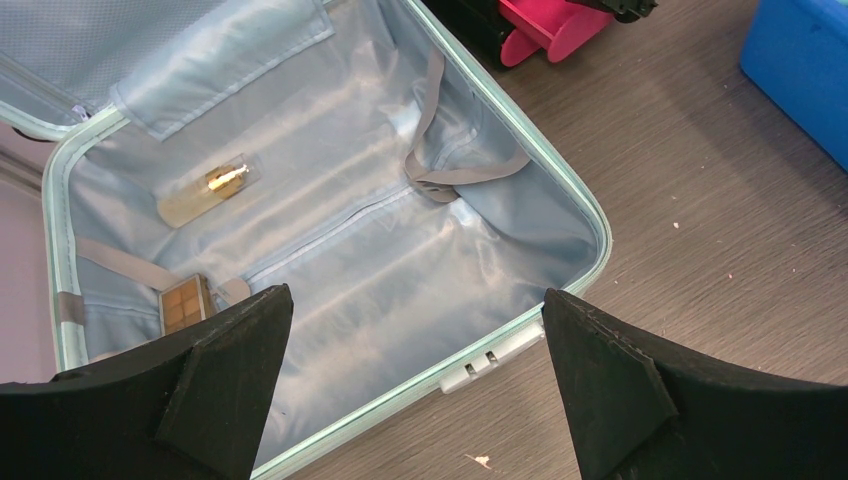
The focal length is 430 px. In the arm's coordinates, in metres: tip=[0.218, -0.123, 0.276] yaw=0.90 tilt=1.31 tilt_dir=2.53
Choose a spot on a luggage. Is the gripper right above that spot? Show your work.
Luggage: pixel (396, 200)
Going straight down, the gripper lands at: (471, 367)
Gap right in the image ≈ -0.082 m
Gap up in the image ≈ 0.190 m
Image right, in the arm's axes = (cos(yaw), sin(yaw)) = (cos(0.90), sin(0.90)) = (0.622, 0.783)
Image up, in the arm's axes = (-sin(yaw), cos(yaw)) = (-0.783, 0.622)
Move = gap right · image right + gap up · image up = -0.082 · (0.622, 0.783) + 0.190 · (-0.783, 0.622) = (-0.200, 0.054) m
Target = tip + move = (0.218, -0.123) + (-0.200, 0.054) = (0.018, -0.069) m
Distance to move = √((-0.200)² + 0.054²) = 0.207 m
Lined up (within 0.02 m)? 0.207 ≥ 0.02, so no
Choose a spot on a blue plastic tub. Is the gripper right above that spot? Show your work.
Blue plastic tub: pixel (793, 62)
Going straight down, the gripper lands at: (471, 367)
Gap right in the image ≈ 0.295 m
Gap up in the image ≈ 0.257 m
Image right, in the arm's axes = (cos(yaw), sin(yaw)) = (cos(0.90), sin(0.90)) = (0.622, 0.783)
Image up, in the arm's axes = (-sin(yaw), cos(yaw)) = (-0.783, 0.622)
Move = gap right · image right + gap up · image up = 0.295 · (0.622, 0.783) + 0.257 · (-0.783, 0.622) = (-0.018, 0.391) m
Target = tip + move = (0.218, -0.123) + (-0.018, 0.391) = (0.200, 0.268) m
Distance to move = √((-0.018)² + 0.391²) = 0.391 m
Lined up (within 0.02 m)? 0.391 ≥ 0.02, so no
